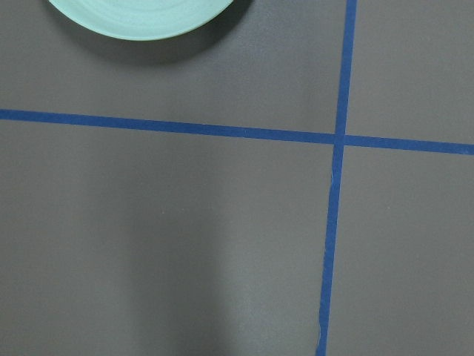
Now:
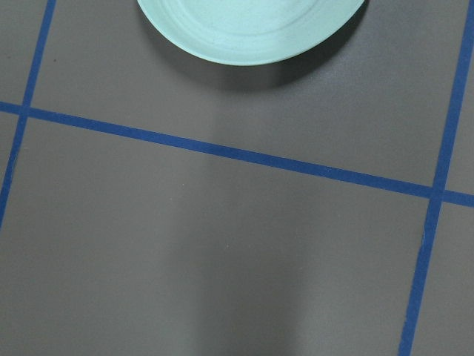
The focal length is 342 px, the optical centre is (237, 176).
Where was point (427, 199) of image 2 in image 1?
[332, 145]
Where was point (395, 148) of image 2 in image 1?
[300, 104]
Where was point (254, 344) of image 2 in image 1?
[199, 296]
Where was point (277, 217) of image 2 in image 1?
[205, 179]
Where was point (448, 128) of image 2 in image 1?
[342, 81]
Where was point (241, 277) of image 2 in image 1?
[180, 238]
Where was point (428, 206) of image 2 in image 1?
[333, 151]
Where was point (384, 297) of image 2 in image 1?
[306, 235]
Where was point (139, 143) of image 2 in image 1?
[62, 127]
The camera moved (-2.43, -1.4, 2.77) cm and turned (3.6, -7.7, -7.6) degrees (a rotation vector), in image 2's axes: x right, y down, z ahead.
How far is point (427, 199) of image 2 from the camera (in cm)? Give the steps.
Match in image 1: (332, 145)
Lens distortion: small
With the camera's turn undone = (332, 145) rotated by (-3.6, 7.7, 7.6) degrees = (385, 182)
Parallax in x = 385 − 427 = -42 px
Pixels from centre = 385 − 237 = 148 px
Depth = (focal length × move right − pixels from centre × move ahead) / parallax = (342 × (-2.43) − 148 × 2.77) / (-42) = (-831.06 − 409.96) / (-42) = -1241.02 / (-42) = 29.5 cm
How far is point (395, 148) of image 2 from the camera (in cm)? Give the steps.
Match in image 1: (300, 104)
Lens distortion: small
With the camera's turn undone = (300, 104) rotated by (-3.6, 7.7, 7.6) degrees = (356, 136)
Parallax in x = 356 − 395 = -39 px
Pixels from centre = 356 − 237 = 119 px
Depth = (focal length × move right − pixels from centre × move ahead) / parallax = (342 × (-2.43) − 119 × 2.77) / (-39) = (-831.06 − 329.63) / (-39) = -1160.69 / (-39) = 29.8 cm
